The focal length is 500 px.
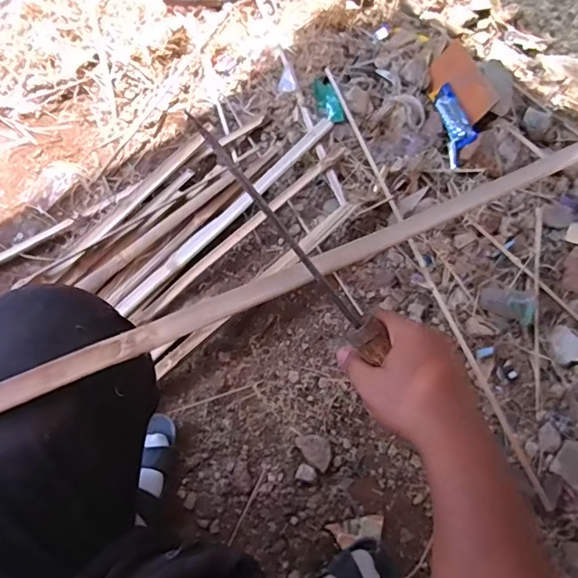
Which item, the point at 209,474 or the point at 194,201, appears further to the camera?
the point at 194,201

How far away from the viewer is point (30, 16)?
1.10 meters

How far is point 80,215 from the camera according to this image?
3.059ft

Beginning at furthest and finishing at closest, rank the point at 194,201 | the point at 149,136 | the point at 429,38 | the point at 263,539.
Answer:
the point at 429,38
the point at 149,136
the point at 194,201
the point at 263,539

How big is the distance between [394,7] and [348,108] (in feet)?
1.41

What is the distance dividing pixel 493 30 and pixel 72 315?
1.31 m

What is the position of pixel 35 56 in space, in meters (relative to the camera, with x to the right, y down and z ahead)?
(-0.557, -0.511, 1.098)

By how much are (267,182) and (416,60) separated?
0.49m

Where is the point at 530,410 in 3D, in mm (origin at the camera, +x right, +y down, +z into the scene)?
(416, 209, 860)

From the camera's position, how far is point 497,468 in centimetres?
32.7

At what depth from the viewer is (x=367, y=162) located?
40.46 inches

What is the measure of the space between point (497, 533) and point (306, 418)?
52.9cm

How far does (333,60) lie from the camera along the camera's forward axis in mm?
1108

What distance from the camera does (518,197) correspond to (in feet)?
3.32

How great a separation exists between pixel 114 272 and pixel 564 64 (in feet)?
3.89

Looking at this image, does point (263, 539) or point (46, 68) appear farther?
point (46, 68)

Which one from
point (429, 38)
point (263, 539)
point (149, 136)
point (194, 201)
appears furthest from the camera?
point (429, 38)

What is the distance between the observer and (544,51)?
126.8 cm

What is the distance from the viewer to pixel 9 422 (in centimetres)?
37.3

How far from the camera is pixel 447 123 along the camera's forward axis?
40.96 inches

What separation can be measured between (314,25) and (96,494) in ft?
3.61

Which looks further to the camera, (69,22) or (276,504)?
(69,22)

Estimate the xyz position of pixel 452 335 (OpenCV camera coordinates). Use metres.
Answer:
(0.294, 0.083, 0.897)
